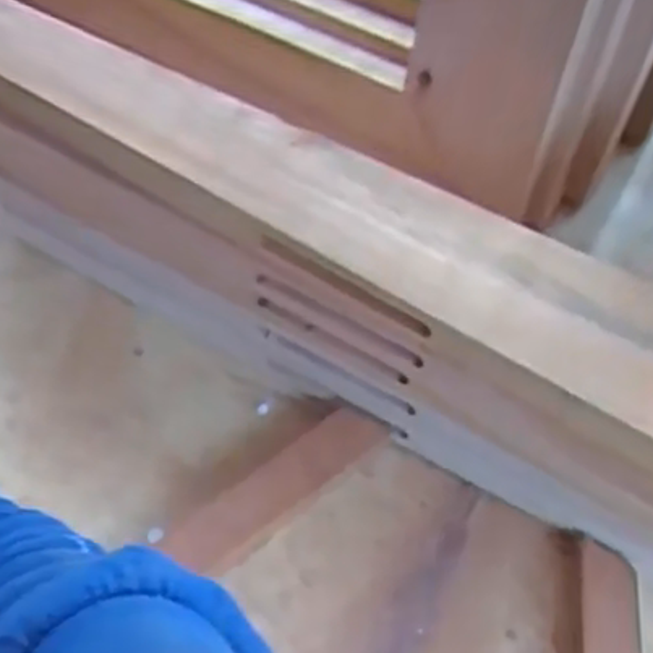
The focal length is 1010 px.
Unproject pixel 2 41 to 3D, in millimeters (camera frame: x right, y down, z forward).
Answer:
(-168, -147, 540)

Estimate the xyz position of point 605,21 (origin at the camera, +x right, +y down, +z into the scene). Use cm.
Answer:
(16.2, -17.5, 59.6)

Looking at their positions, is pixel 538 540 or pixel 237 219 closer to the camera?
pixel 237 219

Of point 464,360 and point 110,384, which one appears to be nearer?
point 464,360

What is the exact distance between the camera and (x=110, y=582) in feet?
0.740

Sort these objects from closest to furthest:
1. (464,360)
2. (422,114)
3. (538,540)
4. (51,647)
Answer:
1. (51,647)
2. (464,360)
3. (538,540)
4. (422,114)

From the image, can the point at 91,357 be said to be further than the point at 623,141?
No

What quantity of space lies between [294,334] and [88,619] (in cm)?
36.1

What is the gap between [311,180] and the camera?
0.502 m

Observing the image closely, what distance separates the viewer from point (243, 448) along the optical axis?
2.002 feet

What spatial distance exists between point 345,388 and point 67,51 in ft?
0.775

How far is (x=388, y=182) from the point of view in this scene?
50.4 cm

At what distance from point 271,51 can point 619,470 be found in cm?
36.7

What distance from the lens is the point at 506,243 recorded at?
48.9 cm

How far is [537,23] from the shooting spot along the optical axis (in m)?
0.599

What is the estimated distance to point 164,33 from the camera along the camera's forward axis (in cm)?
69.7

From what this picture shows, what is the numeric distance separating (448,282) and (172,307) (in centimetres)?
20.8

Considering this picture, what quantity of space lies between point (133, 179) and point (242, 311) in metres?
0.099

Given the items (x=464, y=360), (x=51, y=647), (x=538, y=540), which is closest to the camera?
(x=51, y=647)

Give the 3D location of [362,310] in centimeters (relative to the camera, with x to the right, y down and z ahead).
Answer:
(1.8, -0.7, 50.2)

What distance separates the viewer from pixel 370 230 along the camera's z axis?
0.491 meters

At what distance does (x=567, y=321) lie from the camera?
0.467 meters

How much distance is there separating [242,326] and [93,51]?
169 millimetres
